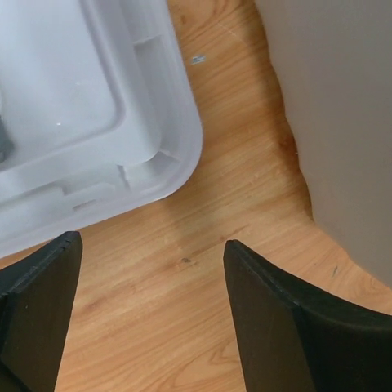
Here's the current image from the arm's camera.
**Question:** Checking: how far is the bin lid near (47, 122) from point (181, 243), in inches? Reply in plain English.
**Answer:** Between the bin lid near (47, 122) and point (181, 243), the distance is 4.2 inches.

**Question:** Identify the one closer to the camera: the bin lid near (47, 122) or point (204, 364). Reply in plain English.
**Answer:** Of the bin lid near (47, 122) and point (204, 364), nearest the camera position is the bin lid near (47, 122).

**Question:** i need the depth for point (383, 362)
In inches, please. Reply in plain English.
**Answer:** Point (383, 362) has a depth from the camera of 2.0 inches.

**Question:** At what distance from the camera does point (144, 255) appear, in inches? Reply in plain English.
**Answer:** From the lens, point (144, 255) is about 8.4 inches away.

